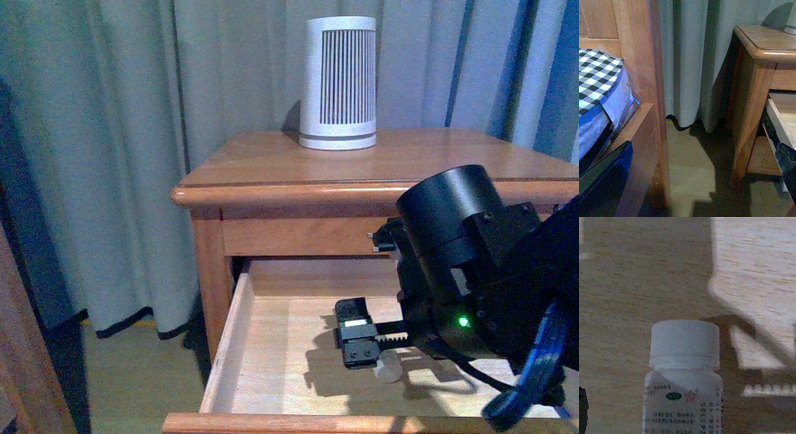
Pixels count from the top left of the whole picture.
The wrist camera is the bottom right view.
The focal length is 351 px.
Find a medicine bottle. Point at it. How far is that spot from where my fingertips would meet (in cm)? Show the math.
Where the fingertips would meet: pixel (726, 401), depth ≈ 10.0 cm
Medicine bottle: pixel (683, 408), depth ≈ 11.6 cm
Forward = object depth − fingertip depth = 11.6 − 10.0 = 1.6 cm
Right of the fingertips ≈ -1.3 cm
Down from the fingertips ≈ 0.6 cm
Total distance = √(forward² + right² + down²) = √(1.6² + (-1.3)² + 0.6²) = 2.1 cm
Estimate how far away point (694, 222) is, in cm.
16.9
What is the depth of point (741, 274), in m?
0.16
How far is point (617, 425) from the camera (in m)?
0.14
